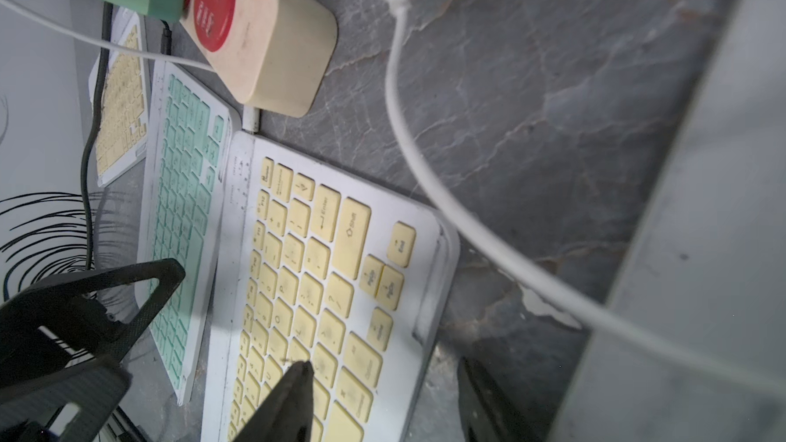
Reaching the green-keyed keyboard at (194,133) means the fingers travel 13.8 cm to the left, 3.8 cm up and 14.5 cm forward.
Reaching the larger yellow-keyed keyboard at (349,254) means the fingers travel 1.6 cm to the left, 1.8 cm up and 3.7 cm forward.
